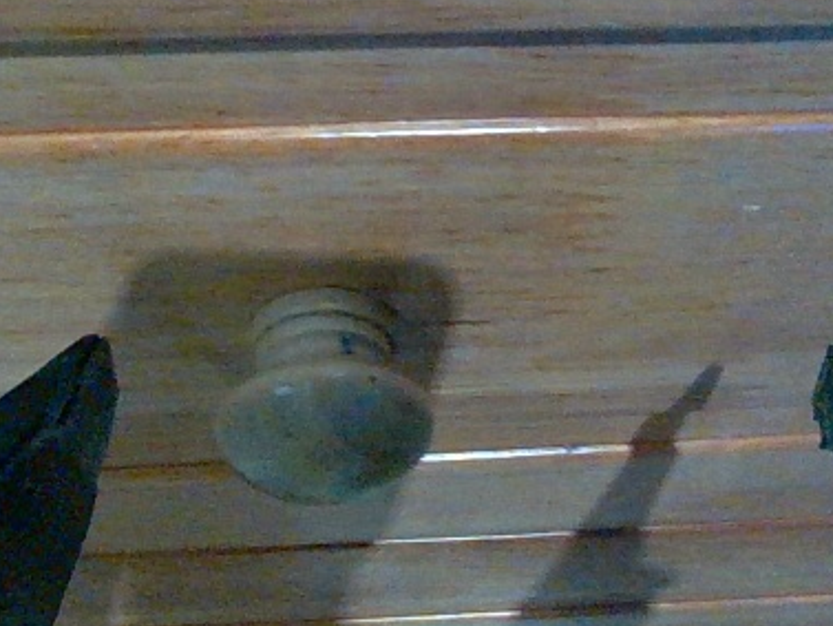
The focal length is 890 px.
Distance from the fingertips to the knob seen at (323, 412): 17 millimeters.
